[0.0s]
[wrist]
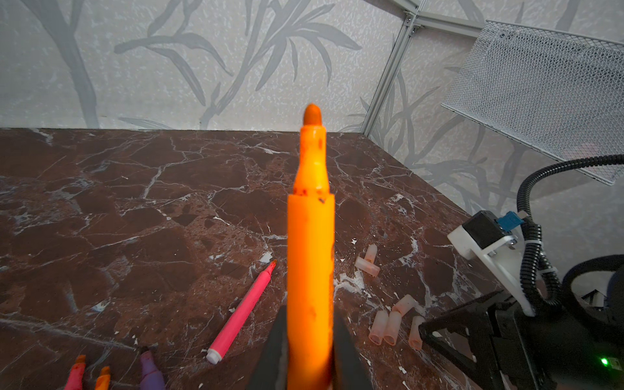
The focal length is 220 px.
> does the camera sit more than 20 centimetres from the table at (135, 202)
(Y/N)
Y
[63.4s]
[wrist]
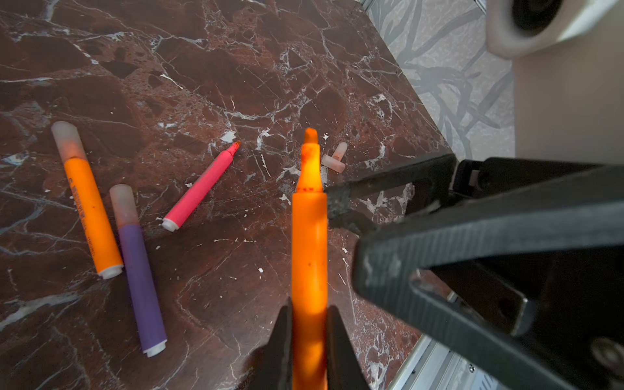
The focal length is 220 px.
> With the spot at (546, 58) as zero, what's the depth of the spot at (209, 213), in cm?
14.5
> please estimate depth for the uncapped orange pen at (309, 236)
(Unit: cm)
8.7
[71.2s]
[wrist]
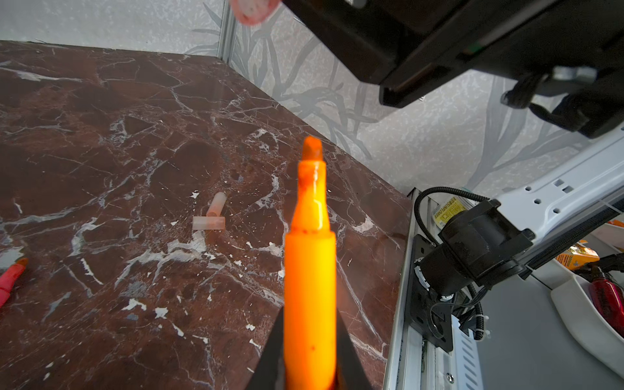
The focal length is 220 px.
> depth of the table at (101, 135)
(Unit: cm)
29.9
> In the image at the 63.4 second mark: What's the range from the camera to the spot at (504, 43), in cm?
9.4
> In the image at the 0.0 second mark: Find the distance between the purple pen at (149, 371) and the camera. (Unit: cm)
18.2
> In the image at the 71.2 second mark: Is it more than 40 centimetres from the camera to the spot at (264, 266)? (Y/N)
N
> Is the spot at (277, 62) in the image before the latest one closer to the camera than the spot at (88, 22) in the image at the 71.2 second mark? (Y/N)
Y
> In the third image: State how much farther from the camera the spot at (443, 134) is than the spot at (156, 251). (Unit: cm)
33.4
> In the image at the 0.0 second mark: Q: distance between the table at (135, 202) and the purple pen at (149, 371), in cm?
22.0
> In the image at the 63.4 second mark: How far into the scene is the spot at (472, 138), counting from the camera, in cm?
61.3
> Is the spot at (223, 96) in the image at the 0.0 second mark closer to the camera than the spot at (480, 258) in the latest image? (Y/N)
N
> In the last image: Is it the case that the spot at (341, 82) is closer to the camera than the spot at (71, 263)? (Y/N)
N
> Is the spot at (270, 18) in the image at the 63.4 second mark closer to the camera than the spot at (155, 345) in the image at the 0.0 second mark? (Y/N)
N
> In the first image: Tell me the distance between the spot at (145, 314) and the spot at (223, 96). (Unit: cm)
47.4
